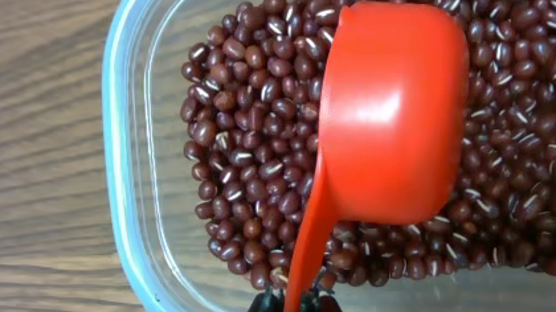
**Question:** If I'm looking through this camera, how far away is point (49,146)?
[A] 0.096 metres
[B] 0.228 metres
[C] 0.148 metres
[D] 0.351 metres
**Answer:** B

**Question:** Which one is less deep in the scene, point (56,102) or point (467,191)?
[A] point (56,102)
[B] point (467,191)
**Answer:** B

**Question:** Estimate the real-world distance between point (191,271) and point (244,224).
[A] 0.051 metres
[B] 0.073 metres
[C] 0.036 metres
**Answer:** B

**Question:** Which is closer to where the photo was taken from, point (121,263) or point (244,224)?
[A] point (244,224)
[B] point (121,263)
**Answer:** A

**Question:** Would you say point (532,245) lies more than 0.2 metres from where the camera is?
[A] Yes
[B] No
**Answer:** B

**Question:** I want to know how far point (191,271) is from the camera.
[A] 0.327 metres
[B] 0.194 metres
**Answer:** B

